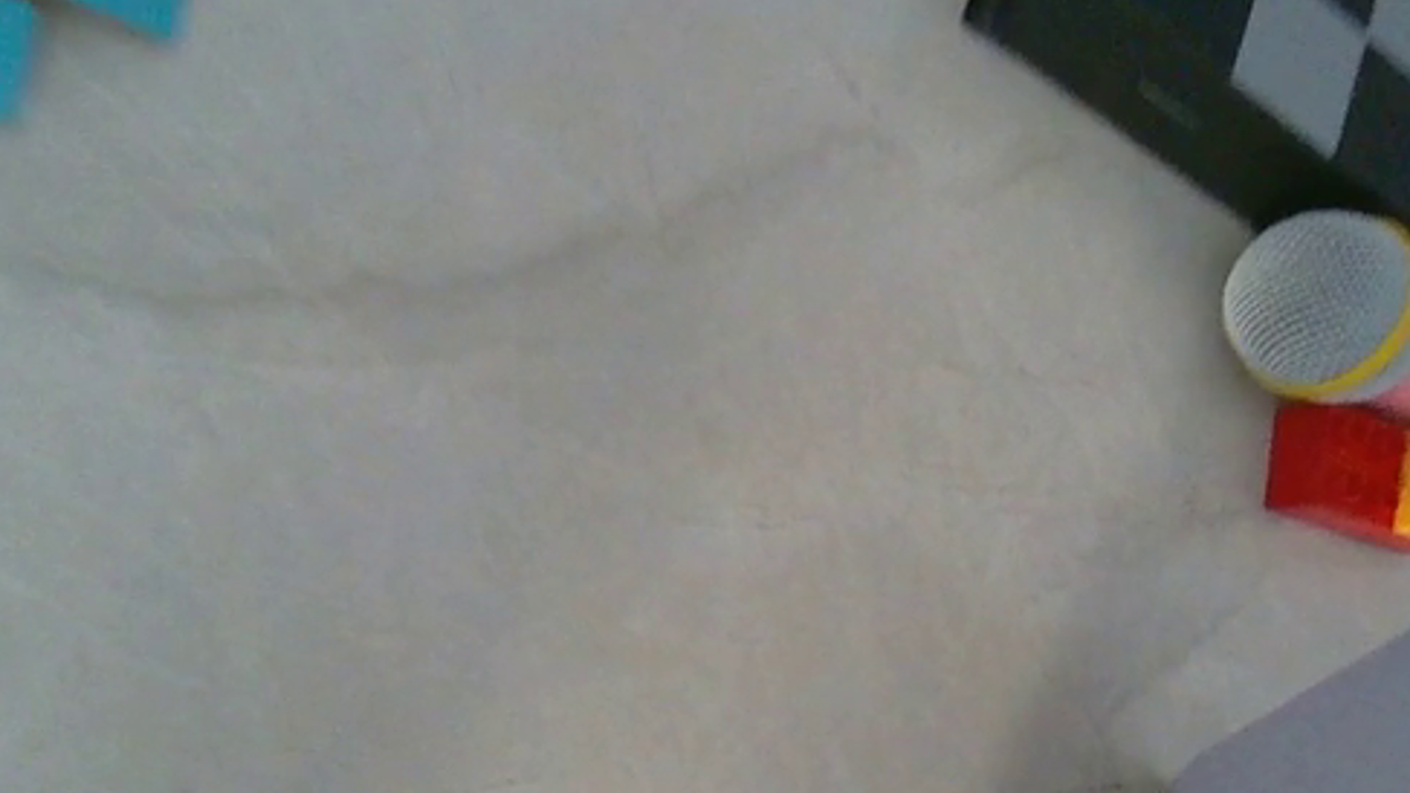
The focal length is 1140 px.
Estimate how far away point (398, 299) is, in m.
0.239
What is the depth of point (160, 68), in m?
0.223
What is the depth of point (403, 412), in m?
0.238
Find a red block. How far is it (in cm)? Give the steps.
Pixel: (1339, 455)
Endpoints: (1346, 534), (1367, 409)
Span in pixels = √((1367 - 1346)² + (534 - 409)²) = 127 px
Physical span ≈ 3.7 cm
Distance = focal length × physical span / span in pixels = 1140 × 3.7 / 127 = 33.2 cm
